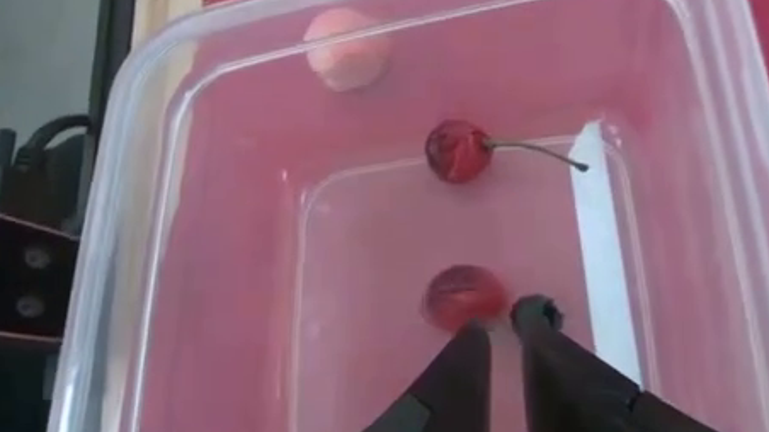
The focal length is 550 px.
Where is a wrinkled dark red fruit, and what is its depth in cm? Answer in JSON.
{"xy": [463, 293], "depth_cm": 17.4}
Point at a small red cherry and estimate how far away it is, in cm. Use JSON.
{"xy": [460, 147], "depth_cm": 18.4}
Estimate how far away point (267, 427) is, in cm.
18.9
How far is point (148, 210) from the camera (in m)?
0.162
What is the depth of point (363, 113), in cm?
19.1
